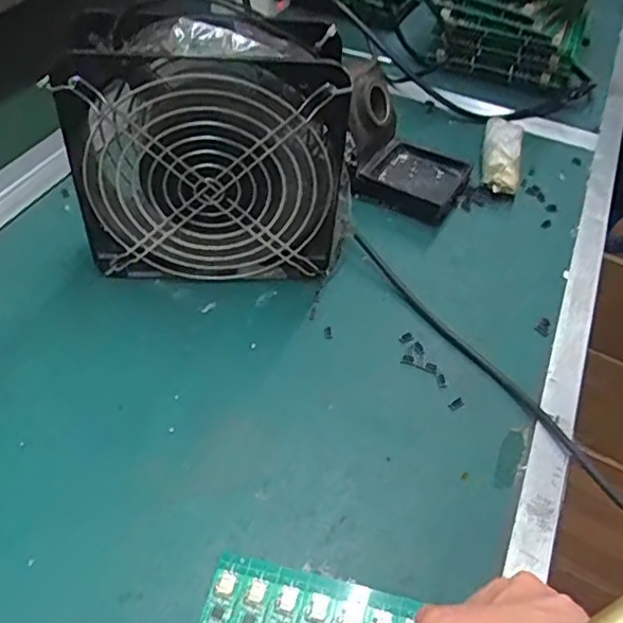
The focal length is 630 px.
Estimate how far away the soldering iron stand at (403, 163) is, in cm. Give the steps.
Edge pixels: (349, 65), (463, 193)
Real span ≈ 12.7 cm
Apparent span = √((463 − 349)² + (193 − 65)²) = 171 px
Depth = focal length × real span ÷ apparent span = 630 × 12.7 ÷ 171 = 46.8 cm
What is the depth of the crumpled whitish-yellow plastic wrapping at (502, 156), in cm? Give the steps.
Edge pixels: (503, 118), (498, 193)
Real span ≈ 6.1 cm
Apparent span = √((503 − 498)² + (193 − 118)²) = 75 px
Depth = focal length × real span ÷ apparent span = 630 × 6.1 ÷ 75 = 51.2 cm
